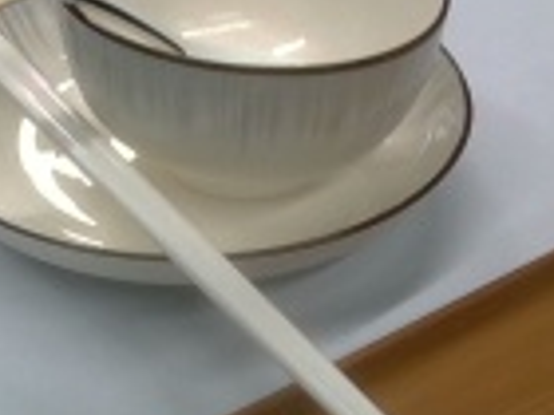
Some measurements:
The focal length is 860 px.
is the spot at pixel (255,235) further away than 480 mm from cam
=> No.
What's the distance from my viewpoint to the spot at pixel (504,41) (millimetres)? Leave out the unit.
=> 386
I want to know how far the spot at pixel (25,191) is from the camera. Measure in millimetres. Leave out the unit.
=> 277
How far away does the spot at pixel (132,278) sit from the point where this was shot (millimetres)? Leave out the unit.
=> 227
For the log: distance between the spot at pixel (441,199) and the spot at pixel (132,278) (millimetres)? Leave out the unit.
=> 116
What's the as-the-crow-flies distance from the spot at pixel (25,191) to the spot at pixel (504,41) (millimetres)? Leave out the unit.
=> 223
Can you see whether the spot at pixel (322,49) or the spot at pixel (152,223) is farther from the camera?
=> spot at pixel (322,49)
